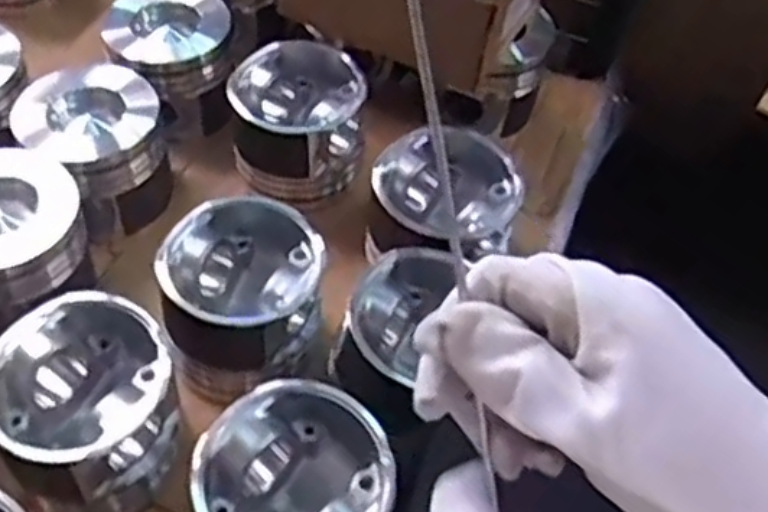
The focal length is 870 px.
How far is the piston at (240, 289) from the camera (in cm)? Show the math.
Edges: (221, 198), (221, 407)
Real size ≈ 15.1 cm
Size in pixels = 407 - 198 = 209 px
Depth = focal length · real size / size in pixels = 870 · 15.1 / 209 = 62.9 cm
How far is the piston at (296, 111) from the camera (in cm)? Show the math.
Edges: (296, 39), (296, 204)
Real size ≈ 14.3 cm
Size in pixels = 204 - 39 = 165 px
Depth = focal length · real size / size in pixels = 870 · 14.3 / 165 = 75.4 cm
